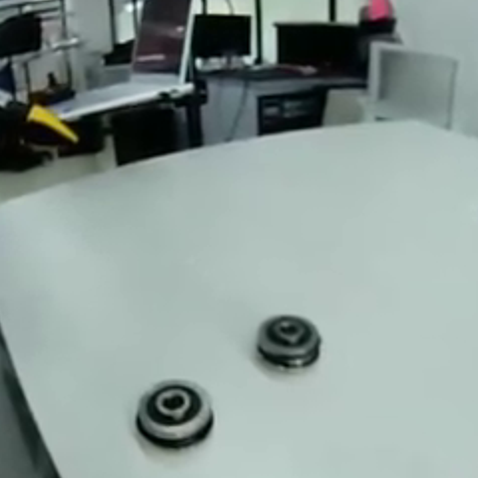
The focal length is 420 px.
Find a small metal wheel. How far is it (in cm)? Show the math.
Position in the image: (174, 411)
Edge pixels: (138, 414), (212, 414)
Apparent size = 212 - 138 = 74 px
Physical size: about 4.1 cm
Depth = focal length * physical size / apparent size = 420 * 4.1 / 74 = 23.3 cm
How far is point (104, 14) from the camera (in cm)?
380.3
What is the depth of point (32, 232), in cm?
47.0
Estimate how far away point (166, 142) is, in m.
2.228
